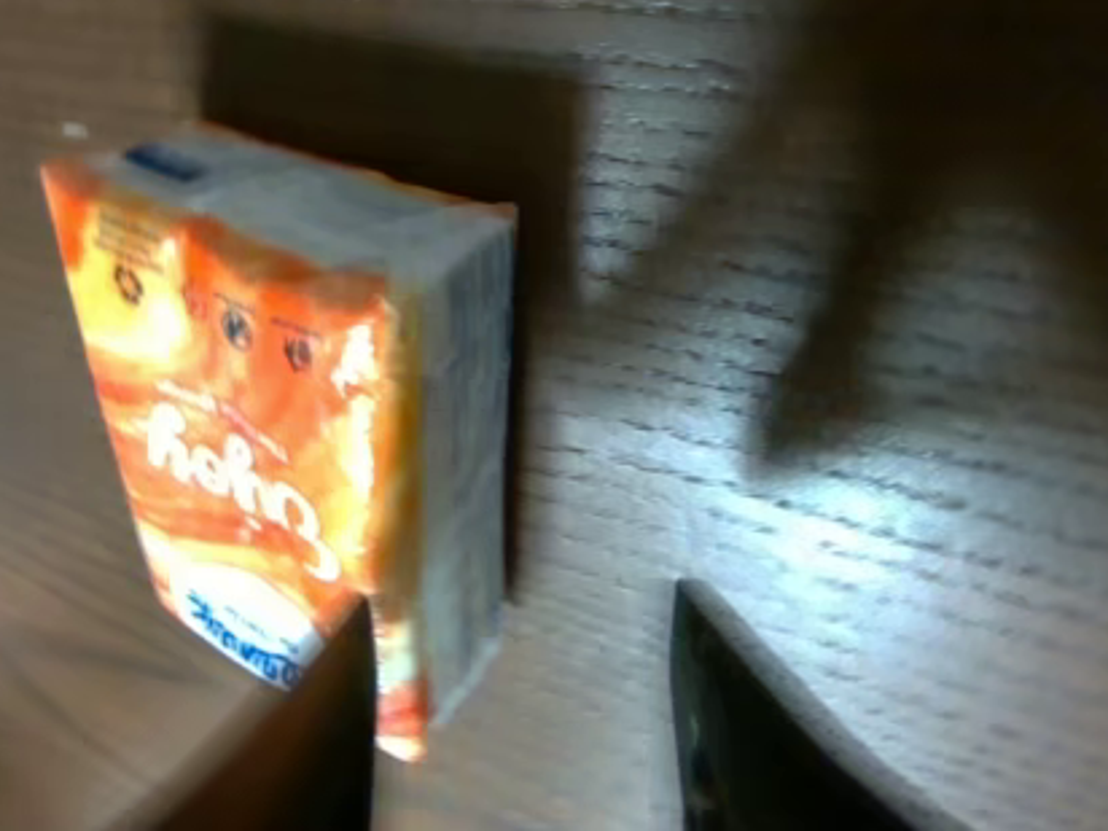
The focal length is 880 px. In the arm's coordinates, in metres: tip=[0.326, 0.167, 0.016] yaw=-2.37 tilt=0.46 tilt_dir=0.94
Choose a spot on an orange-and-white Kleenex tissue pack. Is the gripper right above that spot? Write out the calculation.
Orange-and-white Kleenex tissue pack: at (289, 283)
Going straight down, the gripper lands at: (602, 507)
Error right in the image ≈ -0.023 m
Error up in the image ≈ 0.041 m
Image right, in the arm's axes = (cos(yaw), sin(yaw)) = (cos(-2.37), sin(-2.37)) = (-0.717, -0.697)
Image up, in the arm's axes = (-sin(yaw), cos(yaw)) = (0.697, -0.717)
Move = error right * image right + error up * image up = -0.023 * (-0.717, -0.697) + 0.041 * (0.697, -0.717) = (0.045, -0.013) m
Target = tip + move = (0.326, 0.167) + (0.045, -0.013) = (0.371, 0.154) m
Length of the move = sqrt(0.045^2 + (-0.013)^2) = 0.047 m
Lined up (within 0.02 m)? 0.047 >= 0.02, so no
